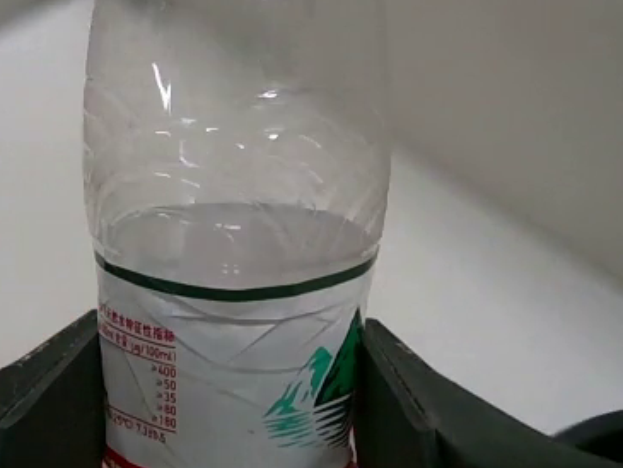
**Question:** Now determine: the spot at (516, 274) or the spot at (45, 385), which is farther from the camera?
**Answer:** The spot at (516, 274)

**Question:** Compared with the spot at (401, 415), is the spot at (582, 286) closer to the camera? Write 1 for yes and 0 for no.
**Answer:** 0

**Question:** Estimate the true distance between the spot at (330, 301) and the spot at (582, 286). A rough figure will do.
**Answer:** 25 inches

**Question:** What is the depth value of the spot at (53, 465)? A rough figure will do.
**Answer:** 4 inches

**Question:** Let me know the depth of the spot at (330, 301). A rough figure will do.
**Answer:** 4 inches

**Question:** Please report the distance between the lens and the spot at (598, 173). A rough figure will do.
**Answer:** 24 inches

